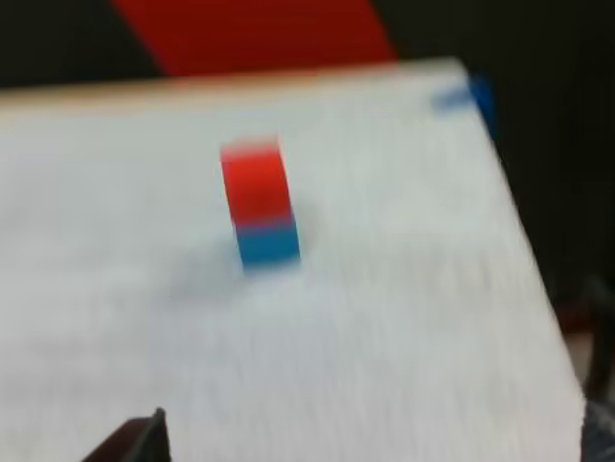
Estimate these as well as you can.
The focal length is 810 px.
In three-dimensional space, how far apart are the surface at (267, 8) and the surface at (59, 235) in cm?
53.7 centimetres
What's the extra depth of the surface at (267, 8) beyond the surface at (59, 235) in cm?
43.7 centimetres
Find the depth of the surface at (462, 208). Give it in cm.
59.2 centimetres
